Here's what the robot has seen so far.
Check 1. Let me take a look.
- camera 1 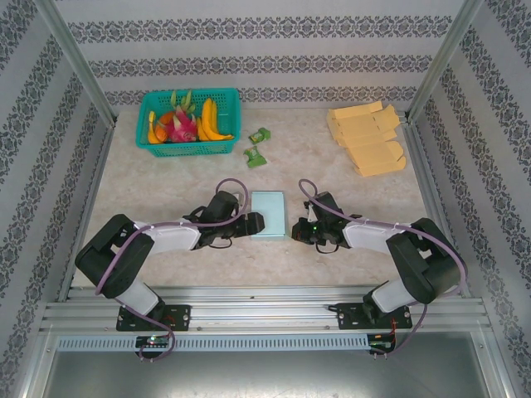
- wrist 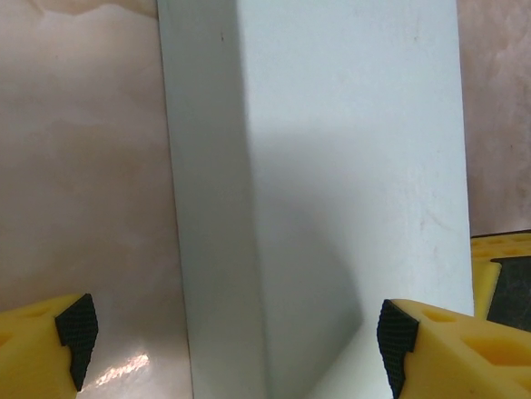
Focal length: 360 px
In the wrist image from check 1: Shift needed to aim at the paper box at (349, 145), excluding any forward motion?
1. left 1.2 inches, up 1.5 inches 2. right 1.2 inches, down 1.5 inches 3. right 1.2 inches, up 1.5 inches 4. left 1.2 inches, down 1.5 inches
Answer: 3
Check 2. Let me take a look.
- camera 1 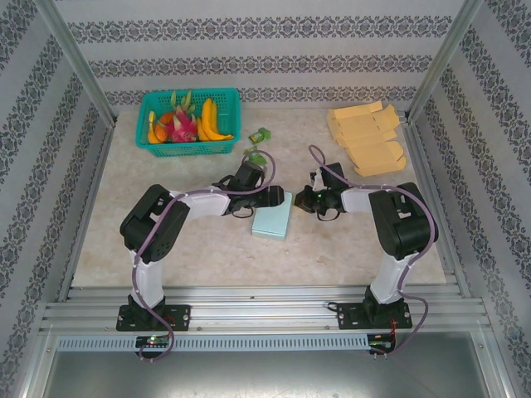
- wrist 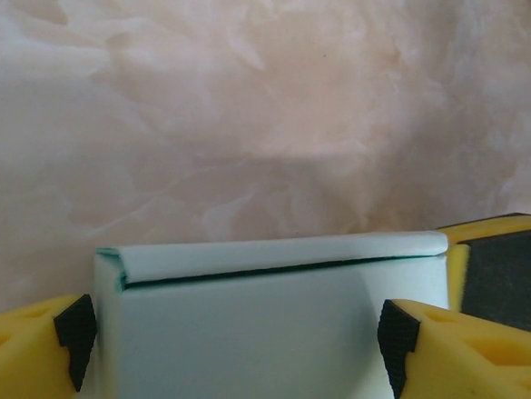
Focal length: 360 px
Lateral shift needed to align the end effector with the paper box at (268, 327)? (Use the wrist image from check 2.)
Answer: right 0.3 inches
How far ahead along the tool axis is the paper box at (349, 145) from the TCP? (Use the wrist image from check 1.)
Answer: 0.9 inches
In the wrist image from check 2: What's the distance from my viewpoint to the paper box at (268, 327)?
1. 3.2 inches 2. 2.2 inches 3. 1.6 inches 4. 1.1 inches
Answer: 1
